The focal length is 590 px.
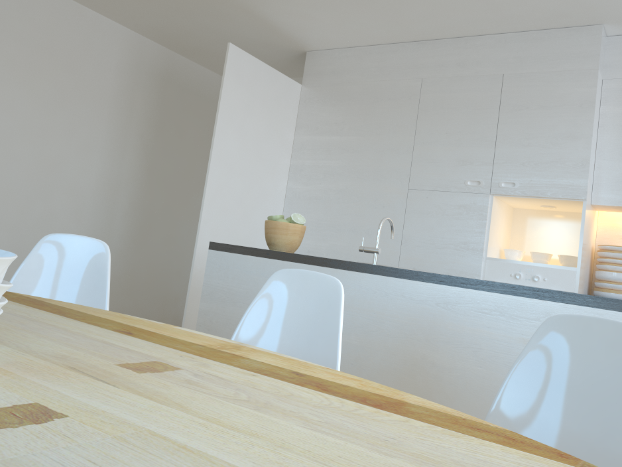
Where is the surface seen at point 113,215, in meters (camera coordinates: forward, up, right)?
(5.13, 0.15, -1.73)

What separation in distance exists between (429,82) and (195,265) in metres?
2.18

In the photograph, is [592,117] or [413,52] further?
[413,52]

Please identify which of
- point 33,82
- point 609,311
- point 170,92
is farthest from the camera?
point 170,92

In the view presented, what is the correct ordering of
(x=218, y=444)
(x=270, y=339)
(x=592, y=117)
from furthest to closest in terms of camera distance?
(x=592, y=117) > (x=270, y=339) > (x=218, y=444)

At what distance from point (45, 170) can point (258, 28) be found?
202 cm

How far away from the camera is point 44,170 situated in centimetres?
453

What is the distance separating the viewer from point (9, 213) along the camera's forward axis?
434cm

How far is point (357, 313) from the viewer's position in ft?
8.05

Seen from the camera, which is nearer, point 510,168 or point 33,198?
point 510,168

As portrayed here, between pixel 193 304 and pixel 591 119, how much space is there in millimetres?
2912

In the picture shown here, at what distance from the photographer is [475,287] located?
2208 millimetres

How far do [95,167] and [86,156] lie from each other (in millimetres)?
132

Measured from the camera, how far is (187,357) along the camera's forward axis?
42.4 inches

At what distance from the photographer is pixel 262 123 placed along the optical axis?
4587mm

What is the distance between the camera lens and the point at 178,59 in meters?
5.56

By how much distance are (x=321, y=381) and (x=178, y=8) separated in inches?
160

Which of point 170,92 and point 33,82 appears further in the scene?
point 170,92

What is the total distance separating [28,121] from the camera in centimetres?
437

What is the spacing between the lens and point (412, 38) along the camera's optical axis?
173 inches

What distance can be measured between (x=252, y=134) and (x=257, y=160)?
209 millimetres

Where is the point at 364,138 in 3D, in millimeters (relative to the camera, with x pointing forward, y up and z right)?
(4597, 745, 421)

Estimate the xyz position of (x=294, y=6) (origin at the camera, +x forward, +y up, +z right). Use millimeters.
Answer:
(4114, 1627, -121)
